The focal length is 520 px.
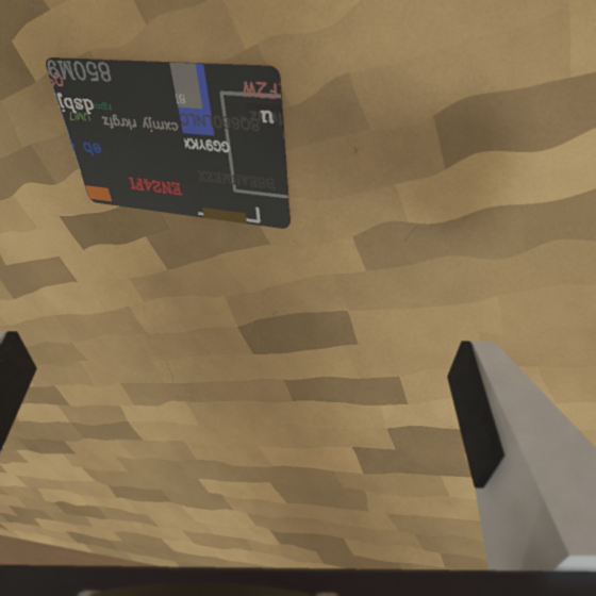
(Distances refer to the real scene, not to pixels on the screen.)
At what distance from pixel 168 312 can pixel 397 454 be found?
0.12m

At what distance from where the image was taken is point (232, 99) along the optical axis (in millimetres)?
161

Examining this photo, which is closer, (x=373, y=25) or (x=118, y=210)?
(x=373, y=25)

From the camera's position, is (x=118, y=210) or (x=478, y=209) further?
(x=118, y=210)

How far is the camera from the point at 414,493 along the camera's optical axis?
0.25 meters

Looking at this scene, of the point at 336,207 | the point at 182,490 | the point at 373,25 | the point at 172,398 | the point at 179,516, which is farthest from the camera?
the point at 179,516

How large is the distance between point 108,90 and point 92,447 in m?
0.25

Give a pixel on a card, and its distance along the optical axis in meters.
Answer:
[178, 136], 0.176 meters

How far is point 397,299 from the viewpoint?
186 mm

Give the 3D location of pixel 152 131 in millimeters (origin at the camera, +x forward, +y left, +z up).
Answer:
(178, 50, 57)

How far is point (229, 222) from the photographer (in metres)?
0.19

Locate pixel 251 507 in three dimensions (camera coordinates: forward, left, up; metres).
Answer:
(0.316, 0.028, -0.127)

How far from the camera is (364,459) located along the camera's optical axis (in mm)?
249

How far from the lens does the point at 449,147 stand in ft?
0.48

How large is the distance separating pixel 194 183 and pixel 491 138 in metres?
0.10

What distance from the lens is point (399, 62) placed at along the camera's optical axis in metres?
0.14

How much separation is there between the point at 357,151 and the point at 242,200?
1.81 inches

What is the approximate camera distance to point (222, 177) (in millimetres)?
179
